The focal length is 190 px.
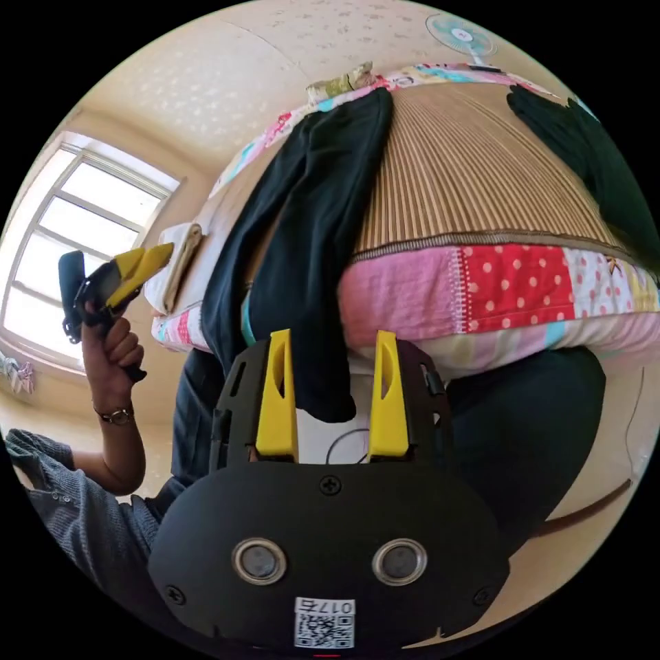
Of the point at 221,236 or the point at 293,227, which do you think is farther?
the point at 221,236

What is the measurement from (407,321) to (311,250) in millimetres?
125

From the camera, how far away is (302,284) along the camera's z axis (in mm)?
196

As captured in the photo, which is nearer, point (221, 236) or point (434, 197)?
point (434, 197)

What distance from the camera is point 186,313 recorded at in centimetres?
45.0

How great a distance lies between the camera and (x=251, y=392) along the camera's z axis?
0.254 ft

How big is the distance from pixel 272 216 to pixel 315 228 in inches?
6.47

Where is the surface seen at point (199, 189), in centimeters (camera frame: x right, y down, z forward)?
(-130.1, -146.6, 131.2)

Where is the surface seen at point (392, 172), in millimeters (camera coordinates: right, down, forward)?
(81, -219, 194)

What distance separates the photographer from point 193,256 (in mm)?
633

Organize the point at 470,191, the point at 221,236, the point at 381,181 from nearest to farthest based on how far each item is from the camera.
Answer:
the point at 470,191 < the point at 381,181 < the point at 221,236

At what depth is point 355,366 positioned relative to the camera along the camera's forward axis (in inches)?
8.59

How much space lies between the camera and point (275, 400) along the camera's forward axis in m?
0.075

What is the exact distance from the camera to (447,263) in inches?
5.34

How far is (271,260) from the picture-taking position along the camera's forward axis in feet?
0.738

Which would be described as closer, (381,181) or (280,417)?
(280,417)

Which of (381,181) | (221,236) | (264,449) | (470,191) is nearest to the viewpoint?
(264,449)

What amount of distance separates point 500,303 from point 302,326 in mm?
177

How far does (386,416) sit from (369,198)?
239 mm

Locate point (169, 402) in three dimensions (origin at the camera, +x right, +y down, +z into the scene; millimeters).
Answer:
(-1411, 557, 1290)

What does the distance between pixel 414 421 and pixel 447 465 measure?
0.070ft

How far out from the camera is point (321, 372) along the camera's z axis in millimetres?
187

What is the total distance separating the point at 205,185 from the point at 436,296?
2.355 m
